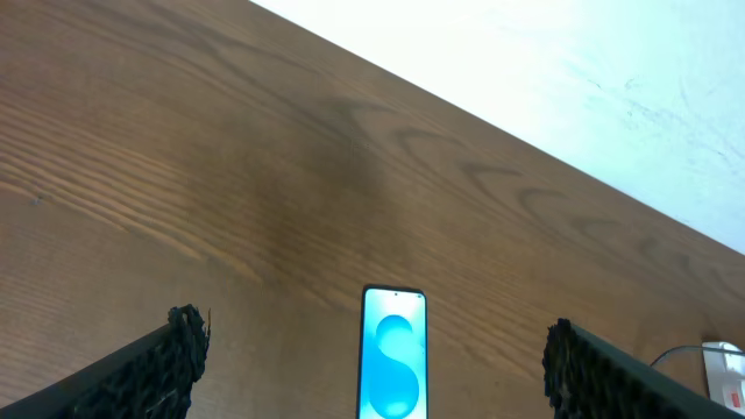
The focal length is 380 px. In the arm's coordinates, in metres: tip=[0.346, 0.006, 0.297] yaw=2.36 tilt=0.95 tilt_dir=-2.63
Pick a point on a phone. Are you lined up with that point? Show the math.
Phone: pixel (391, 374)
Where the gripper would land if lowered vertically: (256, 373)
Error right in the picture ≈ 0.135 m
Error up in the picture ≈ 0.002 m
Picture right, in the arm's axes = (cos(yaw), sin(yaw)) = (cos(2.36), sin(2.36)) = (-0.710, 0.704)
Picture up, in the arm's axes = (-sin(yaw), cos(yaw)) = (-0.704, -0.710)
Move = error right * picture right + error up * picture up = 0.135 * (-0.710, 0.704) + 0.002 * (-0.704, -0.710) = (-0.097, 0.094) m
New position = tip + move = (0.346, 0.006) + (-0.097, 0.094) = (0.249, 0.100) m
Length of the move = sqrt((-0.097)^2 + 0.094^2) = 0.135 m
Lined up (within 0.02 m)? 0.135 >= 0.02, so no
